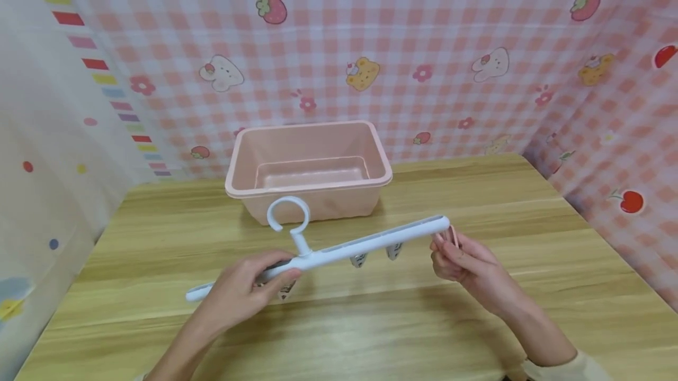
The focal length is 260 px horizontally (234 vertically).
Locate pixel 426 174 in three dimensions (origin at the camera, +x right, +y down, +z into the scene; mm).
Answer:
(210, -44, 655)

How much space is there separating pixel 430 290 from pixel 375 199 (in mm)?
205

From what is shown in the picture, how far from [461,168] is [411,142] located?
0.503 feet

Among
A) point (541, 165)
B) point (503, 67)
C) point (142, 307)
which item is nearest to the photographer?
point (142, 307)

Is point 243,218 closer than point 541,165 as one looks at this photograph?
Yes

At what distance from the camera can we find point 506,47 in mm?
487

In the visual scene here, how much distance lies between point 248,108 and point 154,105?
16.6 centimetres

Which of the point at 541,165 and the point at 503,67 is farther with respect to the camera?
the point at 541,165

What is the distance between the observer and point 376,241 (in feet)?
1.124

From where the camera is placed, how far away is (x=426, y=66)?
0.508m

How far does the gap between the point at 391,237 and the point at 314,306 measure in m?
0.208

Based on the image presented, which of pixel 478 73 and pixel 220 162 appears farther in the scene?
pixel 220 162

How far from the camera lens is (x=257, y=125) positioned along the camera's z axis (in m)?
0.578

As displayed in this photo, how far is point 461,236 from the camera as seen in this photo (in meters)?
0.346

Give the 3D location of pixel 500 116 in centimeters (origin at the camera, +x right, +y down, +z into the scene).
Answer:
(36.1, -18.7, 60.2)

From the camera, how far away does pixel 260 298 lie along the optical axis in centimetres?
30.9

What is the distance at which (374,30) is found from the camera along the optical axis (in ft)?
1.484

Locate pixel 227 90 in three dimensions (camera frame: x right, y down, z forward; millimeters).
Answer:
(-217, -210, 502)

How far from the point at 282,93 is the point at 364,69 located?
0.168 metres

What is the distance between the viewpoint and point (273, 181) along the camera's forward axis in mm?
665

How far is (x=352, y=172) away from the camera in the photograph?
0.675 meters

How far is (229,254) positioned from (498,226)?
549 millimetres

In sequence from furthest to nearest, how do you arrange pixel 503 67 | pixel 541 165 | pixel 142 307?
pixel 541 165 → pixel 503 67 → pixel 142 307
